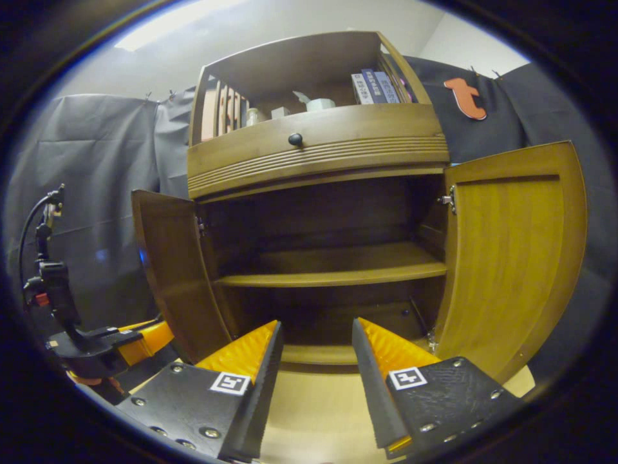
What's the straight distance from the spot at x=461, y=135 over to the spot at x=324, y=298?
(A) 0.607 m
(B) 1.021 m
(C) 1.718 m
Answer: (B)
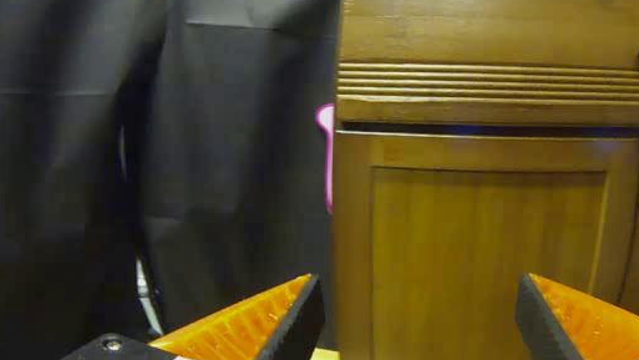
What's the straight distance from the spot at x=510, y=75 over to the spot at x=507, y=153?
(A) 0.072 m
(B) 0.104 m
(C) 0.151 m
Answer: (A)
